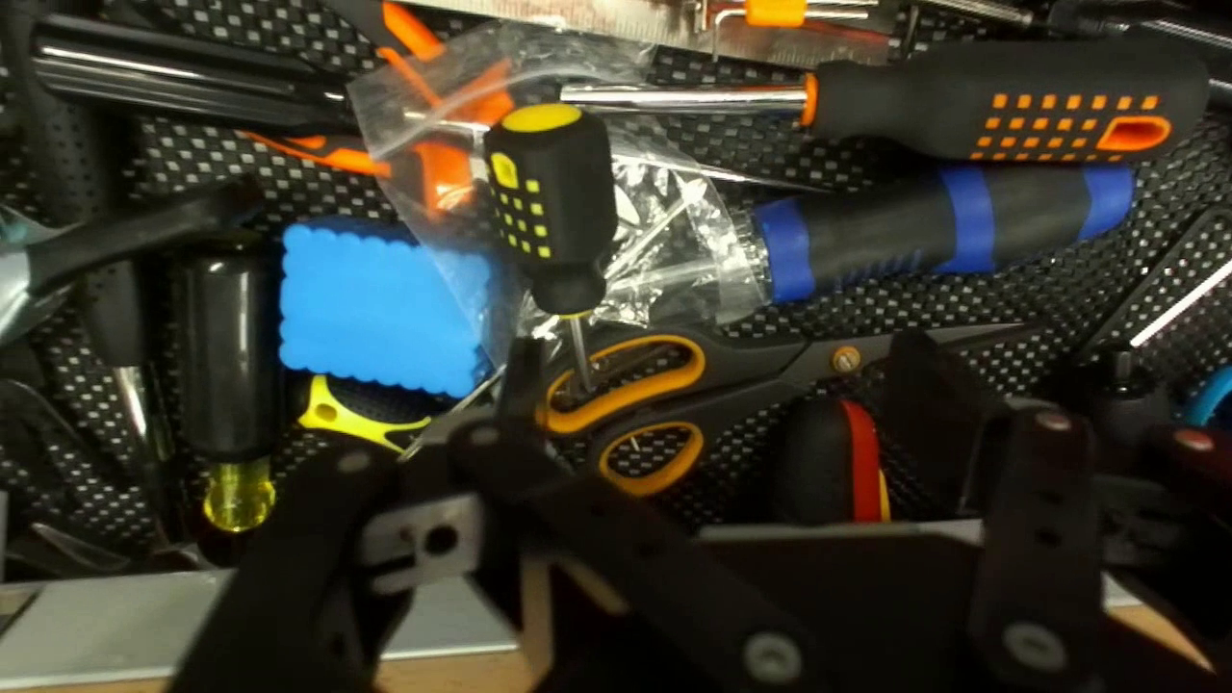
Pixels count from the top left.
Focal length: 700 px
- Which object, the stubby black screwdriver or the blue block, has more distance to the camera?
- The blue block
- To grasp the blue-banded handle, what opening width is needed?
- 3.2 cm
- Need the blue-banded handle's length.
- 10.7 cm
- the depth at the blue-banded handle?
- 20.5 cm
